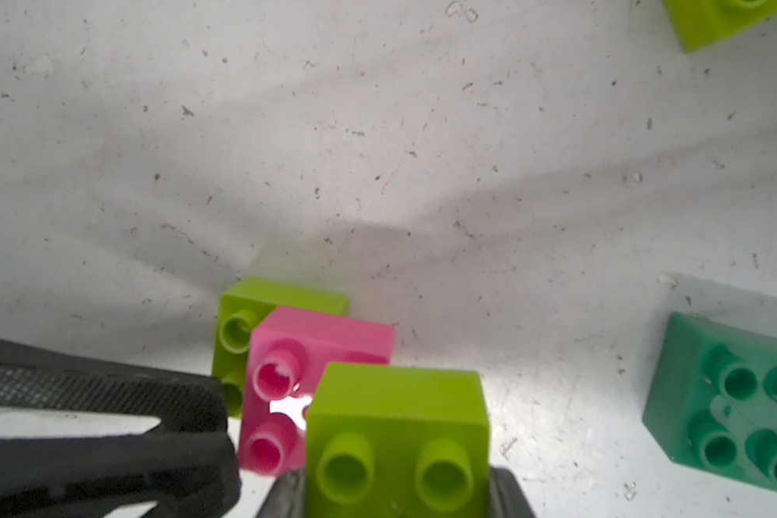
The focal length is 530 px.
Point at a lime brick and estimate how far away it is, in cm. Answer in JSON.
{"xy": [399, 426], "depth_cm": 8.8}
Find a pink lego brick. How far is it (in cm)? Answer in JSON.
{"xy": [300, 341], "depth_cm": 11.7}
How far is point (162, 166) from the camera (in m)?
0.156
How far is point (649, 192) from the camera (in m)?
0.142
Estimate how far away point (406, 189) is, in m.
0.149
